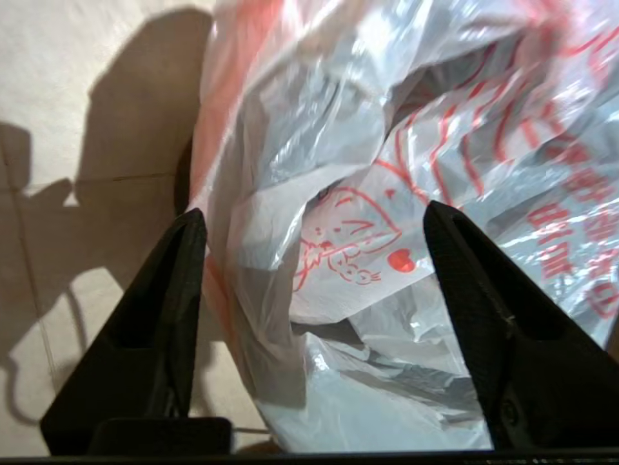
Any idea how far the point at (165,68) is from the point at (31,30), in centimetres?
10.6 cm

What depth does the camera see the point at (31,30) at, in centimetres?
31.6 cm

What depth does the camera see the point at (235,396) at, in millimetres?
473 mm

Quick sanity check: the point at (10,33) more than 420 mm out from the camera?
no

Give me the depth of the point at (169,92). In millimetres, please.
376 mm

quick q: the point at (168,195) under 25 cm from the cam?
no

